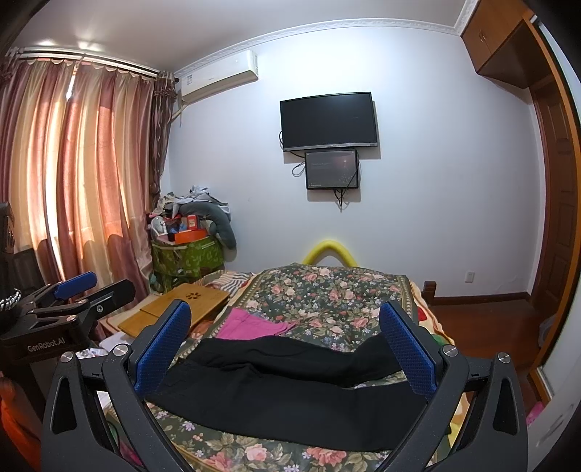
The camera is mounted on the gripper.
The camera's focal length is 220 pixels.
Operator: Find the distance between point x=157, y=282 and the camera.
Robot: It's roughly 189cm from the lens.
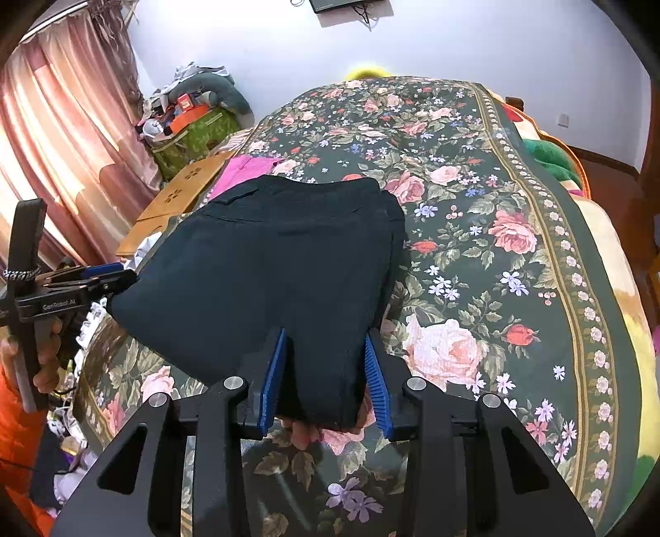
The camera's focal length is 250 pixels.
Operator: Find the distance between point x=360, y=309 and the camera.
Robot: It's roughly 13cm from the lens.
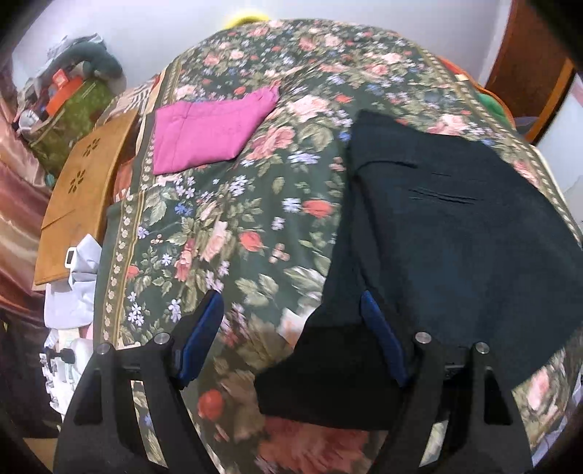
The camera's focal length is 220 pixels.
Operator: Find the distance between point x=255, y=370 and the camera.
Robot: It's roughly 12cm from the lens.
